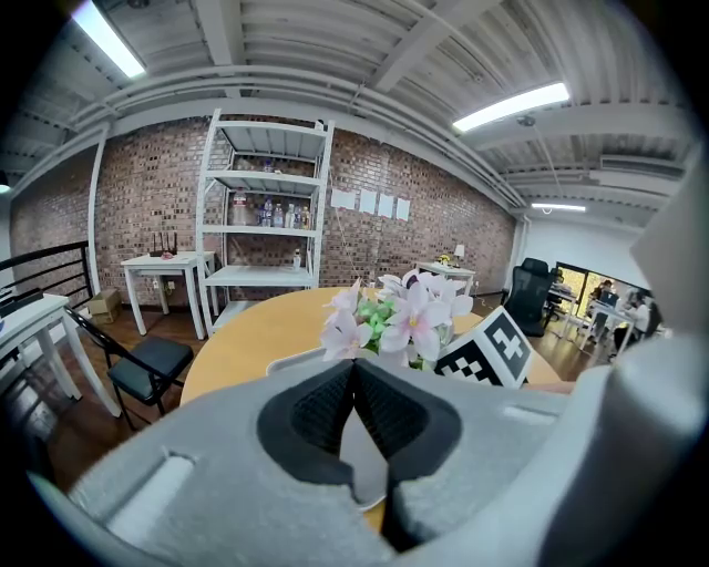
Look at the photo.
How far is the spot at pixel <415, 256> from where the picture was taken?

2504 mm

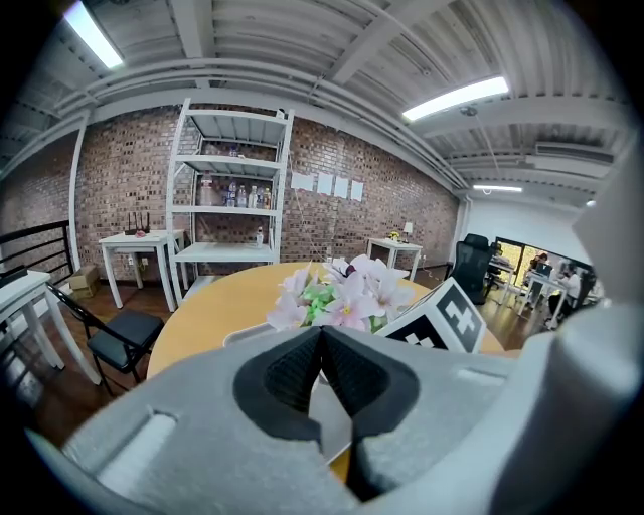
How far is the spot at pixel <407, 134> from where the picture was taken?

2037 mm

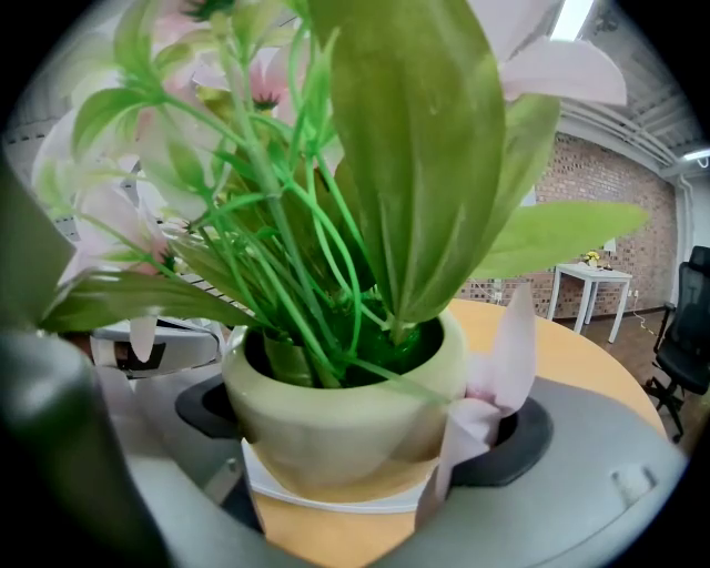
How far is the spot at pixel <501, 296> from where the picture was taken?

1522 mm

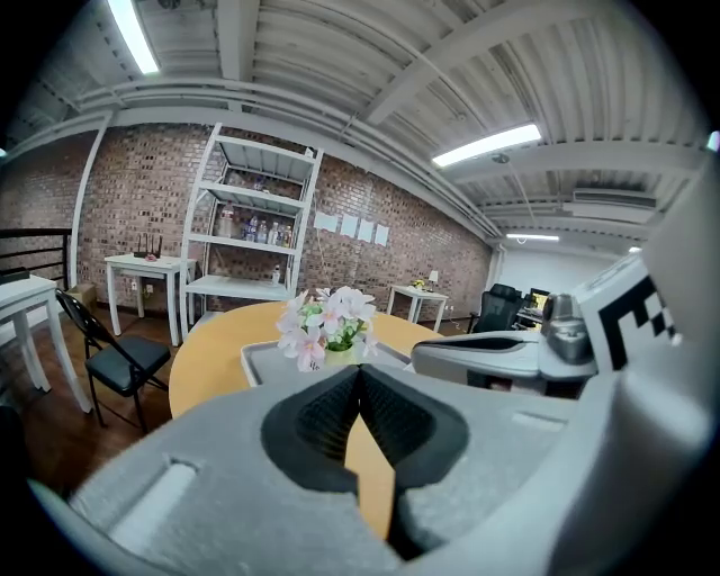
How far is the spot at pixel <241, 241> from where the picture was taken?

1165 mm

